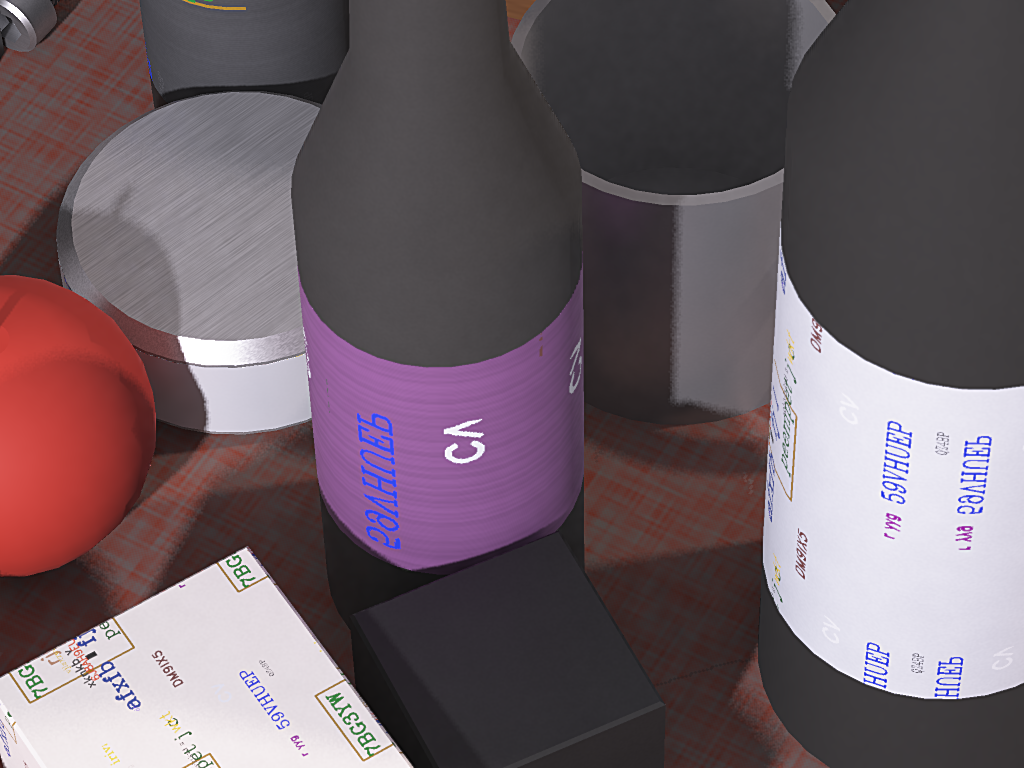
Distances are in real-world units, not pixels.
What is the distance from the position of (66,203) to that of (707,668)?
19.1 centimetres

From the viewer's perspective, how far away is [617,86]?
97.8cm

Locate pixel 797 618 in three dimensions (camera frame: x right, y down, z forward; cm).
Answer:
(6.2, 5.1, 87.3)

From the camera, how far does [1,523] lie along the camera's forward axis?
89.9cm

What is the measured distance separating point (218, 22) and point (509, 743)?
214mm

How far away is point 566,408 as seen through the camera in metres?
0.867

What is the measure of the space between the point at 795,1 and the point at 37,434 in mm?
204

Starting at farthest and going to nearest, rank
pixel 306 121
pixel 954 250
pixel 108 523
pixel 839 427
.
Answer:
pixel 306 121, pixel 108 523, pixel 839 427, pixel 954 250

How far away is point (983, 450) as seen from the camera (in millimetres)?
796

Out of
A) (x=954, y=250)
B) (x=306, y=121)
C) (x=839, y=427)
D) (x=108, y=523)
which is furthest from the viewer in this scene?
(x=306, y=121)

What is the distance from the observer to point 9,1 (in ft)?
3.362

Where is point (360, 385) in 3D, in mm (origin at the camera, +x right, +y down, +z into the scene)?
(-32, 0, 843)

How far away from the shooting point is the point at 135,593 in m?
0.936

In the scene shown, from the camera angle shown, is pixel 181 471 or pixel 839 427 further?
pixel 181 471

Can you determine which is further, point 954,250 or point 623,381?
point 623,381

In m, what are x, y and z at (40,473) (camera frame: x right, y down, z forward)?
(-0.105, 0.020, 0.895)

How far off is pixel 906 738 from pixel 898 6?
0.675ft

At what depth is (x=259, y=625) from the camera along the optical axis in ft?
2.806

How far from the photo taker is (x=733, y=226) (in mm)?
906

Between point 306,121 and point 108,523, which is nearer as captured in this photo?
point 108,523

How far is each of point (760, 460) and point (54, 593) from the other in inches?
6.66

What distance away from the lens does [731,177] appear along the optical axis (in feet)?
3.294

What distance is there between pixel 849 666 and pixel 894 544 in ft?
0.168
